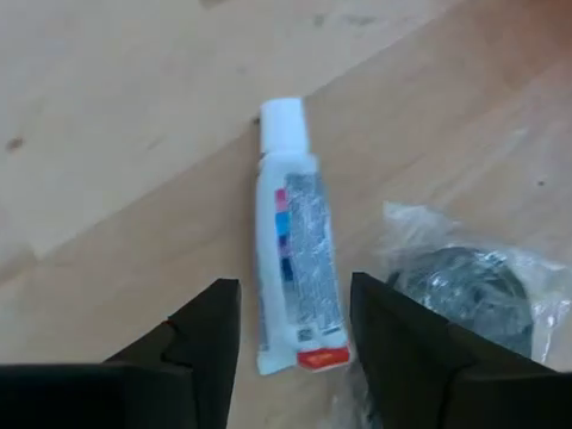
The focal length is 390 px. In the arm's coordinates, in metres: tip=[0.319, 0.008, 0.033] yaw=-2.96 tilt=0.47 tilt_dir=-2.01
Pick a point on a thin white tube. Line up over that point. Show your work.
Thin white tube: at (290, 227)
Going straight down, the gripper lands at: (264, 274)
Error right in the picture ~ 0.009 m
Error up in the picture ~ 0.017 m
Picture right, in the arm's axes = (cos(yaw), sin(yaw)) = (cos(-2.96), sin(-2.96)) = (-0.984, -0.181)
Picture up, in the arm's axes = (-sin(yaw), cos(yaw)) = (0.181, -0.984)
Move = error right * picture right + error up * picture up = 0.009 * (-0.984, -0.181) + 0.017 * (0.181, -0.984) = (-0.006, -0.018) m
Target = tip + move = (0.319, 0.008) + (-0.006, -0.018) = (0.313, -0.010) m
Distance to move = sqrt((-0.006)**2 + (-0.018)**2) = 0.019 m
Lined up to begin with (within 0.02 m)? 0.019 < 0.02, so yes
